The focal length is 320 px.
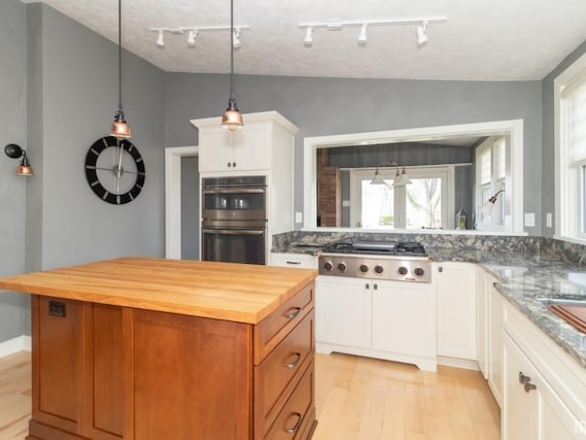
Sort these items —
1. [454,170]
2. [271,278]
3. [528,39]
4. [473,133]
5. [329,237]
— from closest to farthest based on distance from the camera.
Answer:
[271,278] < [528,39] < [473,133] < [329,237] < [454,170]

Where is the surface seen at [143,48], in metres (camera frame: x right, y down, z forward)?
(-1.60, -1.83, 3.39)

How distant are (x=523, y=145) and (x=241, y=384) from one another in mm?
2993

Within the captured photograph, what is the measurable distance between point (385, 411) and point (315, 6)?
8.76 ft

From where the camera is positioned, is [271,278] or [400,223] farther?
[400,223]

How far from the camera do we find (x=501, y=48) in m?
2.27

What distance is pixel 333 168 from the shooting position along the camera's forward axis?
16.4 ft

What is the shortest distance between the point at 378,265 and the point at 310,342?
107 cm

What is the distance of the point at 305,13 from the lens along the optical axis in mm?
2178

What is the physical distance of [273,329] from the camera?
1308 mm

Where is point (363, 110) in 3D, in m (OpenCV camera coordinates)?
(0.72, -1.13, 3.26)

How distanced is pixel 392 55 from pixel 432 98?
68 centimetres

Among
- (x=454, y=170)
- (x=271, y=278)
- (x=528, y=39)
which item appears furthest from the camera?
(x=454, y=170)

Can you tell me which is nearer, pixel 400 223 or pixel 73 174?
pixel 73 174

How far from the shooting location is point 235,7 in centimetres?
222

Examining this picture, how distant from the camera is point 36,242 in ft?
9.01

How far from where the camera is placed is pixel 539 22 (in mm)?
1919

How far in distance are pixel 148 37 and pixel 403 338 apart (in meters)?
3.61

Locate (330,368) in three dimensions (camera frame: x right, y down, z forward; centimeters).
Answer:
(30, 122, 259)

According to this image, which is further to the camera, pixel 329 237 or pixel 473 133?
pixel 329 237

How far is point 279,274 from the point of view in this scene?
67.6 inches

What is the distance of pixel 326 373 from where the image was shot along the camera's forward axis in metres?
2.51

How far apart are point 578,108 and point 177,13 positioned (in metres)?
3.04
